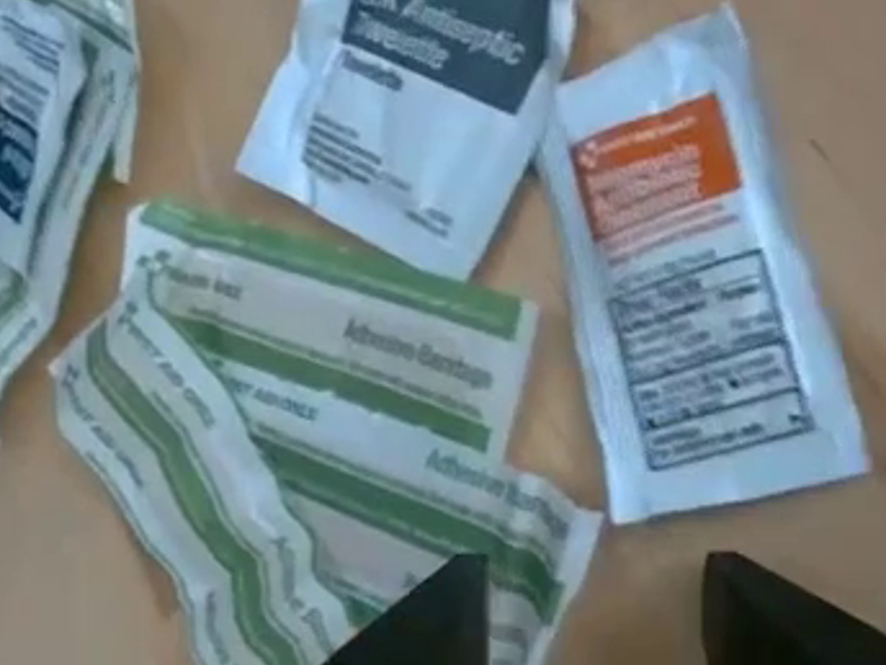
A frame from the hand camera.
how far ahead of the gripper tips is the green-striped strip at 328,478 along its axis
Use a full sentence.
Depth-wise, along the approach, the green-striped strip at 328,478 lies in front of the fingers by 2.9 cm.
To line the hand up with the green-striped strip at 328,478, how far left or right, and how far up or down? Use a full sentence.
Aligning the claw with the green-striped strip at 328,478 in the tool frame takes 4.3 cm left and 0.2 cm up.
